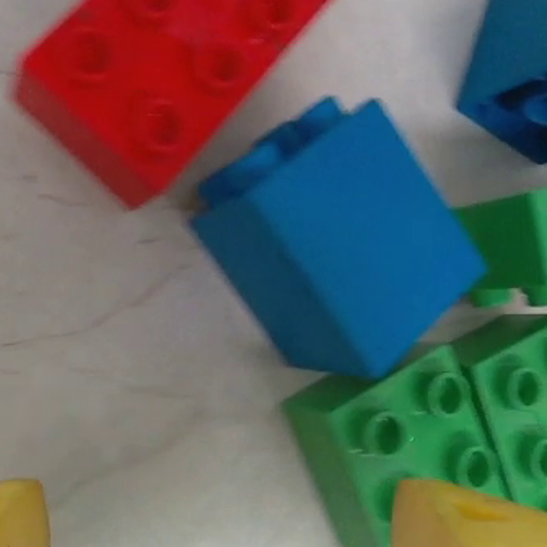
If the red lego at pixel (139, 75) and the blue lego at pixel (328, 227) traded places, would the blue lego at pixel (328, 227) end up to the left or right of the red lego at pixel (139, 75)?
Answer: Left
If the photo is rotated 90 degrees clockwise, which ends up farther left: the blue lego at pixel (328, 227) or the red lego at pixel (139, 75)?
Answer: The blue lego
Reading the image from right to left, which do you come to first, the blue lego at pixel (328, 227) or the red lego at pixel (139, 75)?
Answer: The blue lego
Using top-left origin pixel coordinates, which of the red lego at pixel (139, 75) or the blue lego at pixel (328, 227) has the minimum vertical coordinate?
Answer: The red lego
